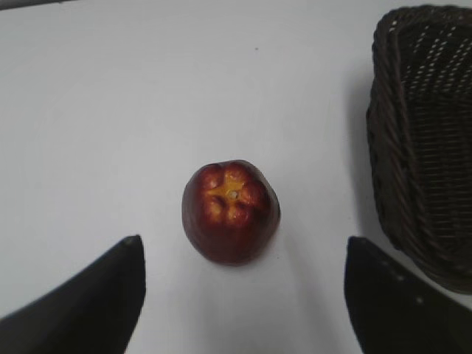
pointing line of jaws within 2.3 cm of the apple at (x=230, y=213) No
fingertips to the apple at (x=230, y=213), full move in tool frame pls Left by 0.6 cm; down by 3.8 cm; forward by 10.2 cm
